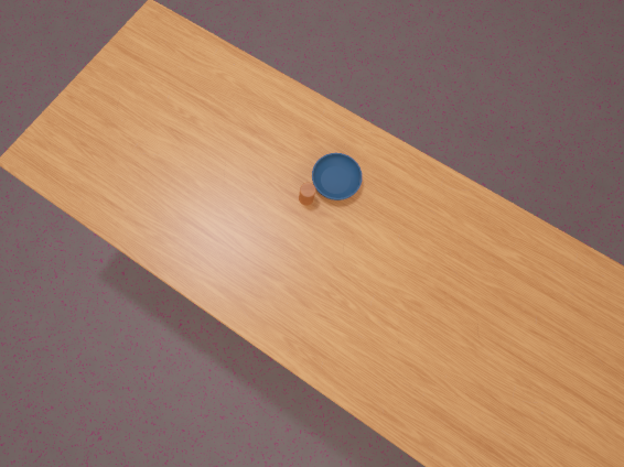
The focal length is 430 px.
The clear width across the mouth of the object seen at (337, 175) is 9.2 cm.
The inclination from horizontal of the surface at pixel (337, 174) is 0°.
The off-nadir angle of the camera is 16°.
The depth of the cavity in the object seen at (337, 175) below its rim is 2.2 cm.
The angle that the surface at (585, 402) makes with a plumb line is 90°.
